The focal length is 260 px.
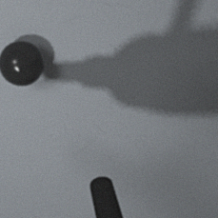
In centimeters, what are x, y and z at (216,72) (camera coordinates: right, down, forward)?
(10.9, -3.9, 30.6)

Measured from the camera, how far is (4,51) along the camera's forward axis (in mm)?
212

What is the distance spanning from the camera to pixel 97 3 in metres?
0.237

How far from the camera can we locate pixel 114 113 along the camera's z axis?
1.004ft

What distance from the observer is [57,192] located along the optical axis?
354 mm

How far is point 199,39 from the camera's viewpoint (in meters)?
0.281

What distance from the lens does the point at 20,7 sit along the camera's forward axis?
221 millimetres

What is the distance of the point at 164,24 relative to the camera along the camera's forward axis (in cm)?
26.4

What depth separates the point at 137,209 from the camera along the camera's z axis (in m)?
0.401

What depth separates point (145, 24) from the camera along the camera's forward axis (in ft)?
0.850
